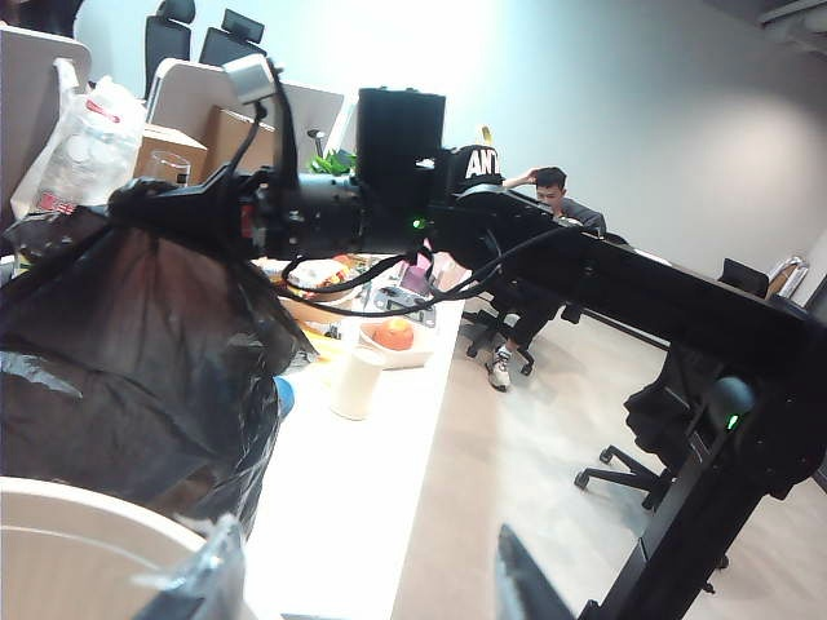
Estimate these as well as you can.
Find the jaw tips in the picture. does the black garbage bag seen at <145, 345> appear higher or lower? Higher.
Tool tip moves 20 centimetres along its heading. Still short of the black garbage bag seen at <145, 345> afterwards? Yes.
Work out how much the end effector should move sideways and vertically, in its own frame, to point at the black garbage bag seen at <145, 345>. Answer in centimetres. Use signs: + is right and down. [-17.8, 13.0]
